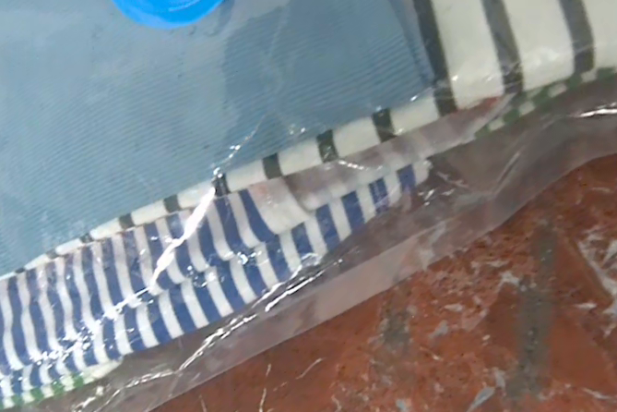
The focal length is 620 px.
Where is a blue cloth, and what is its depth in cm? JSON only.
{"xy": [35, 114], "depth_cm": 22.4}
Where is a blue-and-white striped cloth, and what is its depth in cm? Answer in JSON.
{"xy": [152, 283], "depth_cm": 22.1}
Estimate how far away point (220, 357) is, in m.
0.231
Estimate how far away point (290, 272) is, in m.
0.212
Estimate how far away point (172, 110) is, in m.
0.205
